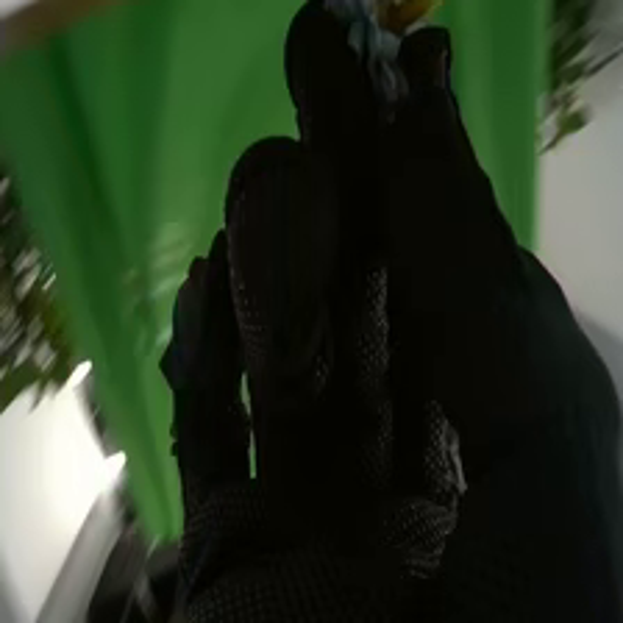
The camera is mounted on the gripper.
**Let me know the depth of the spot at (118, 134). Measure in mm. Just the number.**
1109

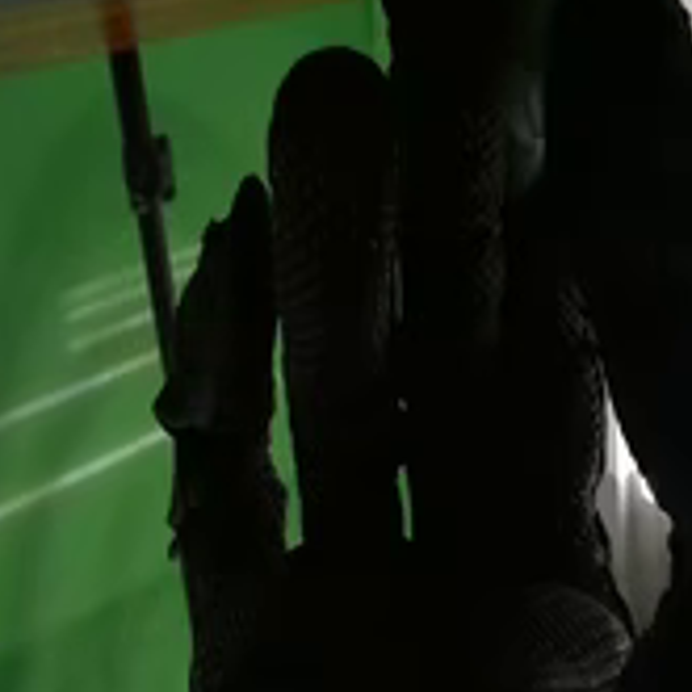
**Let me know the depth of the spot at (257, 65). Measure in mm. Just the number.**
1206

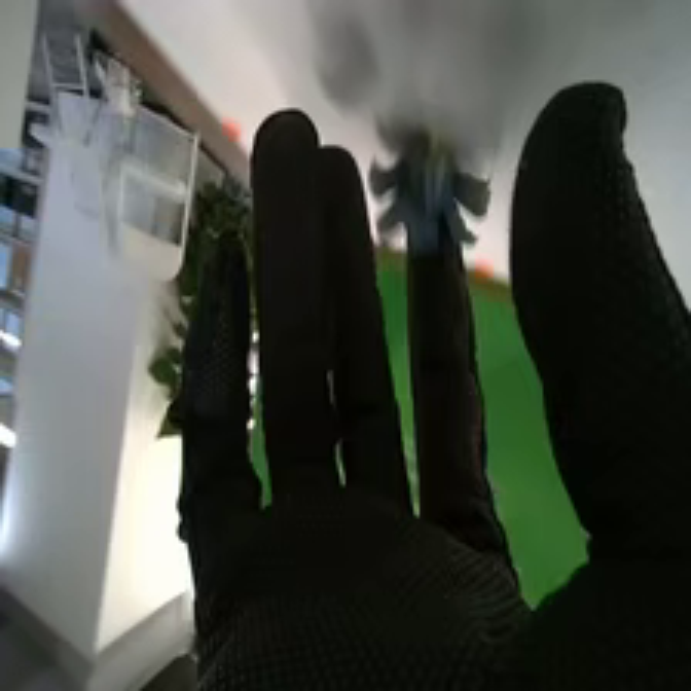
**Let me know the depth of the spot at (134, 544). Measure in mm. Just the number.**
2456

